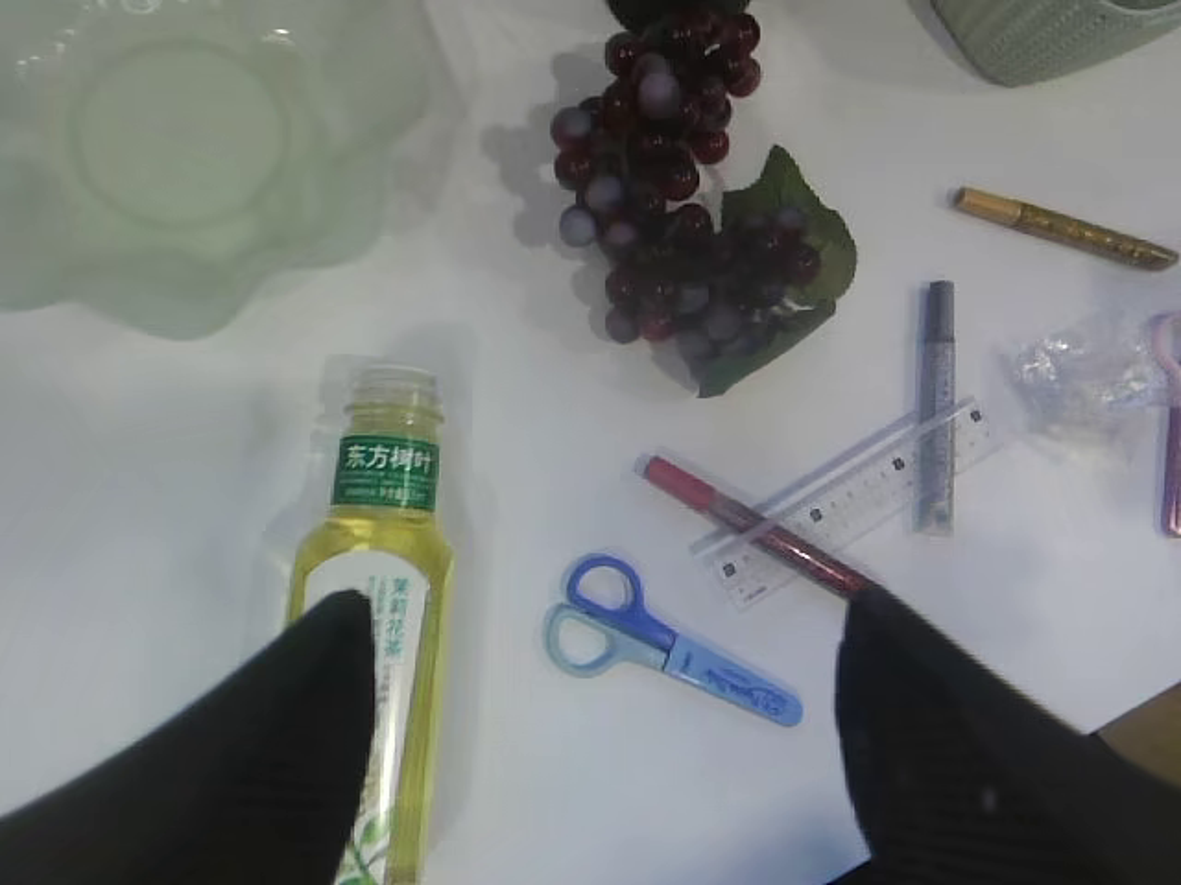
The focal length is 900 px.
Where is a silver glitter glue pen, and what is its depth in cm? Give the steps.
Location: (936, 369)
Endpoints: (934, 533), (941, 281)
Size in the image = sqrt((941 - 934)**2 + (533 - 281)**2) = 252 px
Actual size ~ 12.8 cm
Distance from the camera = focal length * actual size / size in the image = 900 * 12.8 / 252 = 45.7 cm
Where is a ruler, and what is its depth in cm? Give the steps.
Location: (868, 483)
Endpoints: (826, 462), (869, 532)
Size in the image = sqrt((869 - 826)**2 + (532 - 462)**2) = 82 px
Actual size ~ 3.8 cm
Distance from the camera = focal length * actual size / size in the image = 900 * 3.8 / 82 = 41.7 cm
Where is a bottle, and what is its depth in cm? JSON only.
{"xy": [379, 544], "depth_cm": 34.0}
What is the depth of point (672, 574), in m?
0.419
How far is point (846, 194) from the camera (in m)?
0.479
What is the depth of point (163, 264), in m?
0.400
